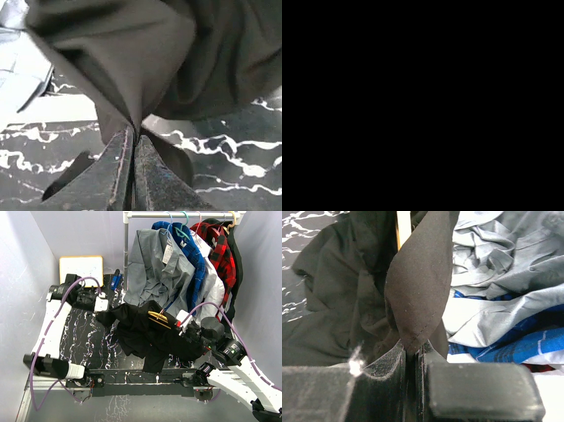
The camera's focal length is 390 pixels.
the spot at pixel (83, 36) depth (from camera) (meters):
0.19
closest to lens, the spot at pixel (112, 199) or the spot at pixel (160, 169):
spot at pixel (112, 199)
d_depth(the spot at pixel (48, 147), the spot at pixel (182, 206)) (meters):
0.40
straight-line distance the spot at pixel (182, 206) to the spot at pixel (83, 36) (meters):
0.12
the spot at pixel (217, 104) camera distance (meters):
0.39
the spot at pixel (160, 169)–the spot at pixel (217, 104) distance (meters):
0.30
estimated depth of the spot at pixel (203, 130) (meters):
0.41
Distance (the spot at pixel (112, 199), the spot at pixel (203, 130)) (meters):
0.34
